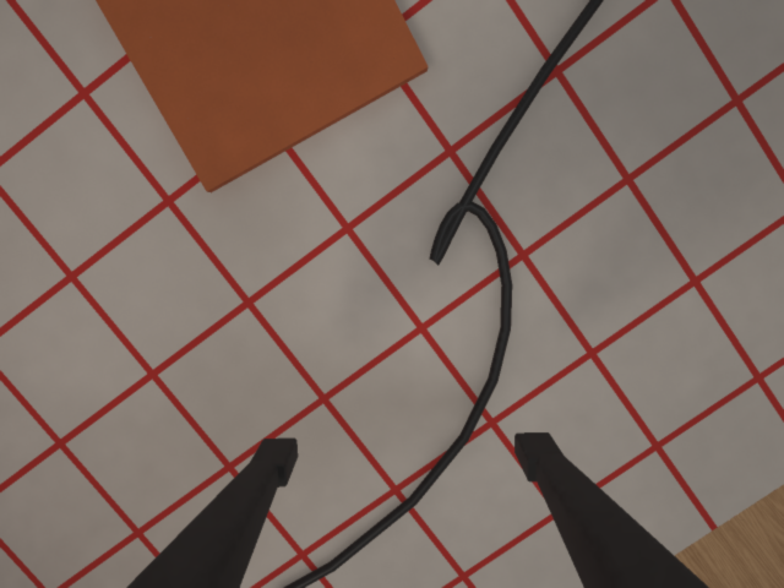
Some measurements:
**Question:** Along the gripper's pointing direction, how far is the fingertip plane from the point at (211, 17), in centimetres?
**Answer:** 5.3

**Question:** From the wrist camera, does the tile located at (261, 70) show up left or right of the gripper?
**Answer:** left

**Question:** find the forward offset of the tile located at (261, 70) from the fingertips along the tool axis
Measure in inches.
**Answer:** 2.1

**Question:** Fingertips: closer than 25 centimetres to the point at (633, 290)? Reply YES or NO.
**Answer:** YES

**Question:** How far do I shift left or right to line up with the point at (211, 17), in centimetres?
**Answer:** 7.3 to the left

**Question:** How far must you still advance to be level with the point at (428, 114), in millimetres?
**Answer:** 59

